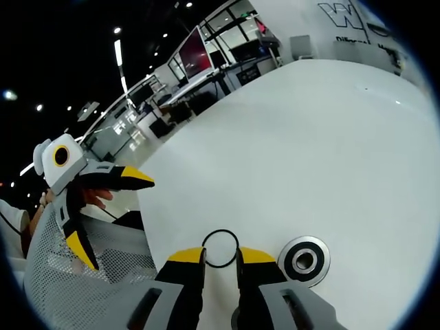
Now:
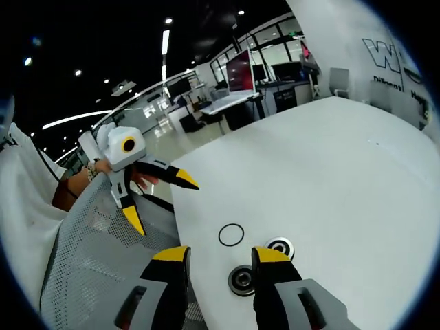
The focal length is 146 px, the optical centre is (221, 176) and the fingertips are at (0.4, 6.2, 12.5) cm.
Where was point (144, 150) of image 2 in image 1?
[84, 159]
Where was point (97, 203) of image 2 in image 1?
[50, 241]
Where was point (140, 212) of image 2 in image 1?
[91, 237]
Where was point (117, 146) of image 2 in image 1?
[48, 161]
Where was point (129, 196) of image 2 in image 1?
[73, 221]
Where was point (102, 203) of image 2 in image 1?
[54, 239]
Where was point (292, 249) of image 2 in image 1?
[327, 255]
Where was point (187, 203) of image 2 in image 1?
[157, 212]
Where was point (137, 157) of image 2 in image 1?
[76, 169]
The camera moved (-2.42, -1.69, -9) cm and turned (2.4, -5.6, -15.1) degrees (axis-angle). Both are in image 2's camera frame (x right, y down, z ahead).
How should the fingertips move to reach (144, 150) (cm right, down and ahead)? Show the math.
Match in image 1: (84, 159)
Lens distortion: too large to triangulate
Depth ≈ 24.0 cm
Right of the camera ≈ -14.2 cm
Down from the camera ≈ -4.7 cm
Offset = (right, down, depth) - fingertips = (-14.2, -4.7, 24.0) - (0.4, 6.2, 12.5) = (-14.6, -10.9, 11.5) cm
If I closed now, would that point be between the fingertips? no
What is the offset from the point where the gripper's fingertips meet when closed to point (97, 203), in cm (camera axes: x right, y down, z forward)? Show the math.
Match in image 1: (50, 241)
Lens distortion: too large to triangulate
Depth ≈ 17.5 cm
Right of the camera ≈ -20.8 cm
Down from the camera ≈ 4.5 cm
Offset = (right, down, depth) - fingertips = (-20.8, 4.5, 17.5) - (0.4, 6.2, 12.5) = (-21.2, -1.7, 5.0) cm
If I closed now, would that point be between the fingertips? no
